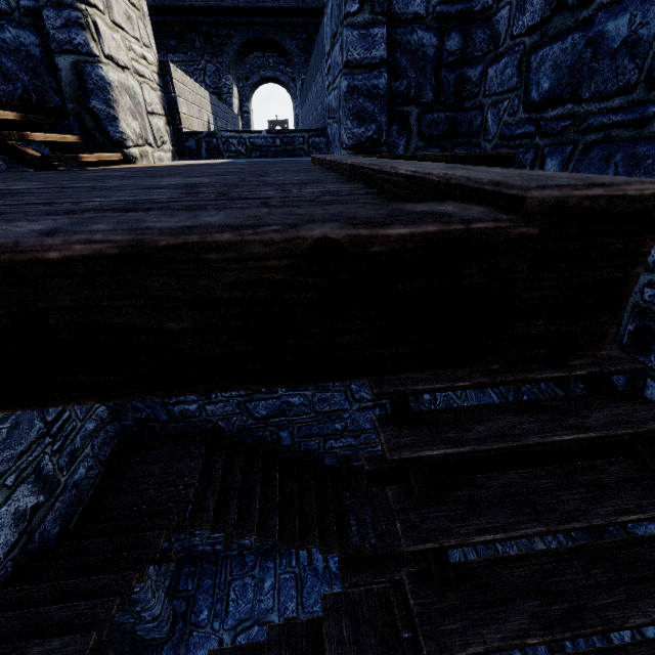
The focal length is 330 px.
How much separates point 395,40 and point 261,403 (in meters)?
6.02

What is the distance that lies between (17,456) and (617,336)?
645 cm

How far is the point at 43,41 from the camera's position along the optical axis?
12.1 ft

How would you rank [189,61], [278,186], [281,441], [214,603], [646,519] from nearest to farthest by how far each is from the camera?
1. [278,186]
2. [646,519]
3. [281,441]
4. [214,603]
5. [189,61]

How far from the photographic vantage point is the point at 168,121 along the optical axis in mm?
5688

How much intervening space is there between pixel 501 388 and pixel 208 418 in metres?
5.26

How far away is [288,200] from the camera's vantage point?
810mm

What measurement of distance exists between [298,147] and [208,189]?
235 inches

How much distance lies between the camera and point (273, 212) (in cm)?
42

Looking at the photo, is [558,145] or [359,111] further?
[359,111]

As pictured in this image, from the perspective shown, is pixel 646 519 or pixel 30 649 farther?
pixel 30 649

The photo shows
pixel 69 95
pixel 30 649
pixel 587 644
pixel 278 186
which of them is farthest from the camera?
pixel 69 95

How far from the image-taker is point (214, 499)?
5.39 m

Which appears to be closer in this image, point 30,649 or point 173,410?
point 30,649

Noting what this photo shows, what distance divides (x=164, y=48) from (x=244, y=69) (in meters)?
8.36

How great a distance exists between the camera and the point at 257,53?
63.5 ft

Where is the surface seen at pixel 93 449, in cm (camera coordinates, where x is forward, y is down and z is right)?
(552, 206, -394)

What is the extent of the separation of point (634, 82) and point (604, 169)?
0.54 m

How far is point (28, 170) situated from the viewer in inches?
127

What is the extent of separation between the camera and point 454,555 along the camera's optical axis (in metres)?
5.74

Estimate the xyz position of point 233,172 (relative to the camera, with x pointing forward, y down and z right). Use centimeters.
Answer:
(199, -94, -57)

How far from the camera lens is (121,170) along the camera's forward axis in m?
2.70

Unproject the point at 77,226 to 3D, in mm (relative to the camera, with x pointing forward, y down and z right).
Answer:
(367, -113, -281)
